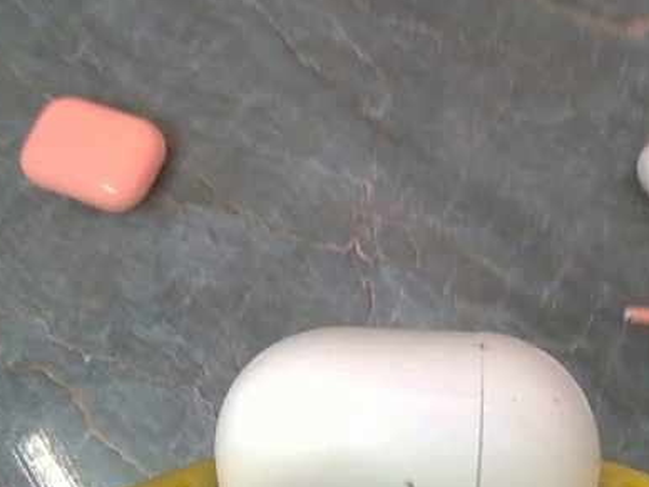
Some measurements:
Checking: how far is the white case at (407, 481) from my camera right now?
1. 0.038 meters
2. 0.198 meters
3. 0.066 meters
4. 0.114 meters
3
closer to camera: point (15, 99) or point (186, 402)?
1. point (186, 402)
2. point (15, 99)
1
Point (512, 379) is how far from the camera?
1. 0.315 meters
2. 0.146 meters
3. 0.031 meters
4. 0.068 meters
4
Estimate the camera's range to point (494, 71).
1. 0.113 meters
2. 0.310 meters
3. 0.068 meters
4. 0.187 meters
2
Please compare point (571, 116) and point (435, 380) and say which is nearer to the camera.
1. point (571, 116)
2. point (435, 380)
2
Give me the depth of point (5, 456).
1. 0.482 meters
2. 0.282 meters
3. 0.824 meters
2
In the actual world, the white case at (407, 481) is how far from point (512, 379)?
0.015 meters
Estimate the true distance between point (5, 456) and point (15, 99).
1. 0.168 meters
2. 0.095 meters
1
